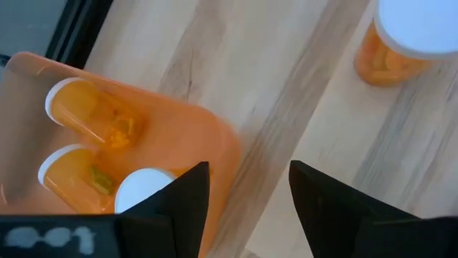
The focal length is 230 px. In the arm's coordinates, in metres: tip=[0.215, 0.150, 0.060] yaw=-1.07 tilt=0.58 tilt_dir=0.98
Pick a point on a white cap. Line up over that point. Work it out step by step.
White cap: pixel (148, 179)
Where the gripper would land: (270, 170)
Gap right in the picture ≈ -0.057 m
Gap up in the picture ≈ -0.005 m
Picture right, in the arm's axes = (cos(yaw), sin(yaw)) = (cos(-1.07), sin(-1.07)) = (0.480, -0.877)
Picture up, in the arm's axes = (-sin(yaw), cos(yaw)) = (0.877, 0.480)
Move = gap right × picture right + gap up × picture up = -0.057 × (0.480, -0.877) + (-0.005) × (0.877, 0.480) = (-0.032, 0.048) m
Goal = tip + move = (0.215, 0.150) + (-0.032, 0.048) = (0.183, 0.198) m
Distance to move = √((-0.032)² + 0.048²) = 0.058 m
Lined up before moving (within 0.02 m)? 0.058 ≥ 0.02, so no
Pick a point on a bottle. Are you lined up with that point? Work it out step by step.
Bottle: pixel (83, 108)
Where the gripper would land: (270, 170)
Gap right in the picture ≈ -0.145 m
Gap up in the picture ≈ 0.049 m
Picture right, in the arm's axes = (cos(yaw), sin(yaw)) = (cos(-1.07), sin(-1.07)) = (0.480, -0.877)
Picture up, in the arm's axes = (-sin(yaw), cos(yaw)) = (0.877, 0.480)
Move = gap right × picture right + gap up × picture up = -0.145 × (0.480, -0.877) + 0.049 × (0.877, 0.480) = (-0.027, 0.151) m
Goal = tip + move = (0.215, 0.150) + (-0.027, 0.151) = (0.188, 0.301) m
Distance to move = √((-0.027)² + 0.151²) = 0.153 m
Lined up (within 0.02 m)? 0.153 ≥ 0.02, so no
